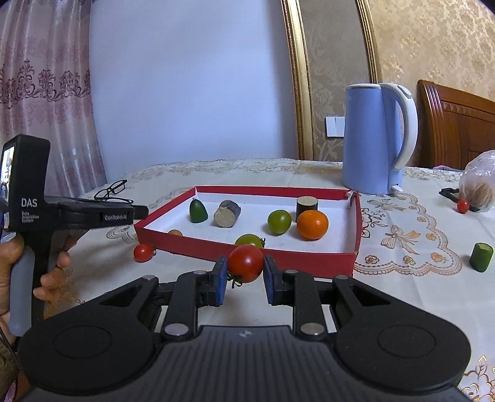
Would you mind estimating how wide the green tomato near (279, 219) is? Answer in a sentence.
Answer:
For the green tomato near (279, 219), the width is 34 mm.
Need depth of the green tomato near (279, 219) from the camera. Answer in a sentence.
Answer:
Looking through the camera, the green tomato near (279, 219) is about 321 mm away.
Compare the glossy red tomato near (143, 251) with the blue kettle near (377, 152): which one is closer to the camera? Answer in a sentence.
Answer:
Between the blue kettle near (377, 152) and the glossy red tomato near (143, 251), the nearer to the camera turns out to be the glossy red tomato.
